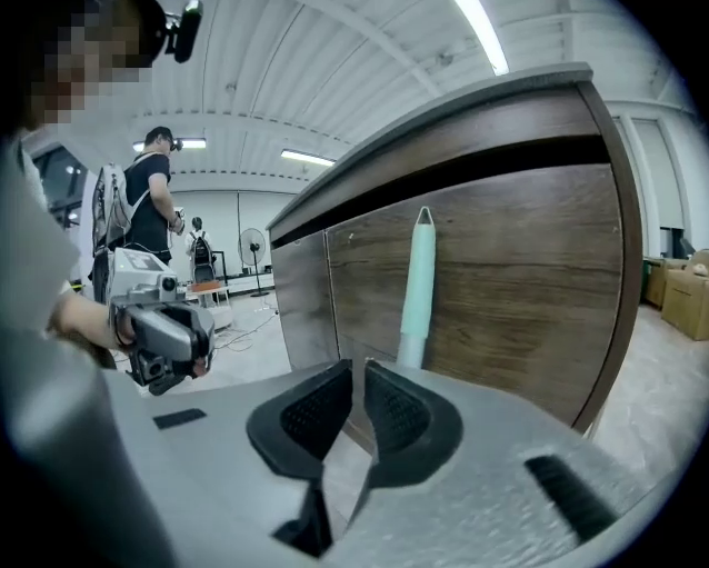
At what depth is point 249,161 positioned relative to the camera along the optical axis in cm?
287.1

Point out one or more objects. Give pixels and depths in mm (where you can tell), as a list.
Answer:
- handle (418, 288): 152 mm
- person (150, 198)

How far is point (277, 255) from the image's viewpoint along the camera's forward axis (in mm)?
542

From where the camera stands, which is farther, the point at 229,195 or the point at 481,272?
the point at 229,195

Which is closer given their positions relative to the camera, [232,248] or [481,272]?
[481,272]

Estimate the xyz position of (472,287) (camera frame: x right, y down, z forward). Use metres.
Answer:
(0.113, 0.004, 0.142)

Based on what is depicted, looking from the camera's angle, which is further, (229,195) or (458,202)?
(229,195)

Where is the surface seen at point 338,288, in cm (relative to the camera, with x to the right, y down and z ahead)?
(-2.9, 0.8, 30.5)

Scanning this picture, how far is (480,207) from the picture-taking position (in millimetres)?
123

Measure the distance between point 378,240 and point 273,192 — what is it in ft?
16.724

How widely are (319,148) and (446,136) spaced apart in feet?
12.291

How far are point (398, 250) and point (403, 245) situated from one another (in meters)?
0.010

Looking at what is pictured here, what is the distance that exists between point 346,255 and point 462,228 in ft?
0.591

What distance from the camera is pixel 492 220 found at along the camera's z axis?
0.385 feet

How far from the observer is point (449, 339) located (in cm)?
16.6

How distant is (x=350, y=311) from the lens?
11.51 inches

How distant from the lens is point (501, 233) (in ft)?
0.375

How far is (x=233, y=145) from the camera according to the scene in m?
2.184
